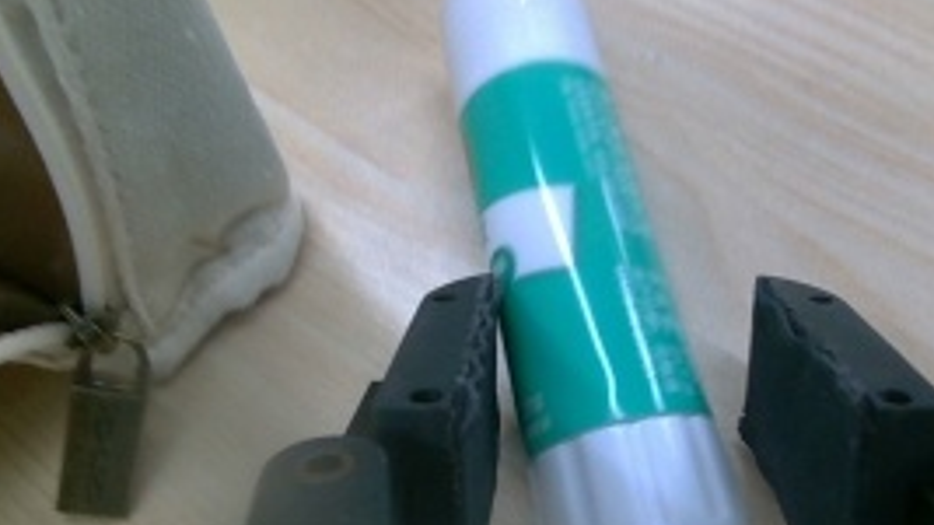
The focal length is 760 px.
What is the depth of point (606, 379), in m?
0.10
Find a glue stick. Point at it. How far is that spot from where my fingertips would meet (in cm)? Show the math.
Where the fingertips would meet: at (618, 337), depth ≈ 11.2 cm
Glue stick: at (634, 488), depth ≈ 8.9 cm
Ahead = object depth - fingertip depth = 8.9 - 11.2 = -2.3 cm
Right of the fingertips ≈ 0.0 cm
Down from the fingertips ≈ 1.6 cm
Total distance = √(ahead² + right² + down²) = √((-2.3)² + 0.0² + 1.6²) = 2.8 cm
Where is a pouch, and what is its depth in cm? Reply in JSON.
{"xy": [61, 211], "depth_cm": 8.9}
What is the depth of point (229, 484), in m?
0.11
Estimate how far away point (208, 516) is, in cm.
11.2
